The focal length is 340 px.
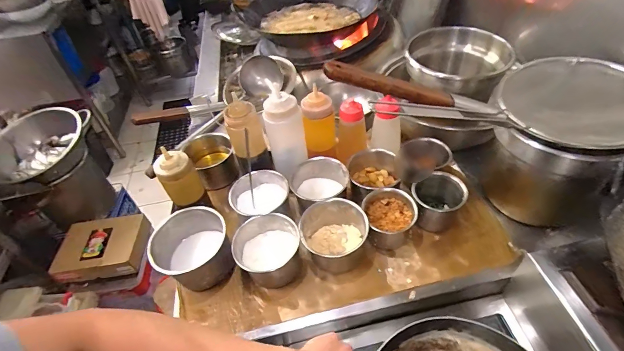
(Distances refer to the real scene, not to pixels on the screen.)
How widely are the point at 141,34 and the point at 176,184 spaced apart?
176.6cm

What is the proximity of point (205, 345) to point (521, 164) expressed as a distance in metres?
0.584

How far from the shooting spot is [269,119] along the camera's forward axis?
0.658 meters

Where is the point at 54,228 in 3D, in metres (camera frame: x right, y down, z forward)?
(-1.044, 0.214, 1.399)

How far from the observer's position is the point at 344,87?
0.918m

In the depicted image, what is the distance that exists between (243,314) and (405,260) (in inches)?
12.40

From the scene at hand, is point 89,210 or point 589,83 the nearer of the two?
point 589,83

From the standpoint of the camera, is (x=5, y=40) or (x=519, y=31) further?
(x=5, y=40)

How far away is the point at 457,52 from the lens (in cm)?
85.3

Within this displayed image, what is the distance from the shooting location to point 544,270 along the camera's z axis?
1.735ft

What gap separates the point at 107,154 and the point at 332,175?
187.5cm

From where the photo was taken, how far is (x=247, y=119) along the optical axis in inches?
25.29

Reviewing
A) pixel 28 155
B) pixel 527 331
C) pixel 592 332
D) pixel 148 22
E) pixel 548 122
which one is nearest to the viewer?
pixel 592 332

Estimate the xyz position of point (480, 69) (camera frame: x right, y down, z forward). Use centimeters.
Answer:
(40.4, -25.4, 80.3)

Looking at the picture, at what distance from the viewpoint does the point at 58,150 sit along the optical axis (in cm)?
124.6

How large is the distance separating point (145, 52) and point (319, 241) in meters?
2.089

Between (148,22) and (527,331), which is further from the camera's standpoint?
(148,22)

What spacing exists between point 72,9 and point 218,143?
1834mm

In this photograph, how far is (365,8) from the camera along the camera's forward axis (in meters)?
1.198

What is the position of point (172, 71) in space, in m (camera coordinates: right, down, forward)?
(-0.927, -0.688, 2.278)

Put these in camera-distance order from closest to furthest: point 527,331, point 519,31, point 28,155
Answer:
point 527,331
point 519,31
point 28,155

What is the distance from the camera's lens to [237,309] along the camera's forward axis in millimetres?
624

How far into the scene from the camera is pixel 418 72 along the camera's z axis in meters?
0.789
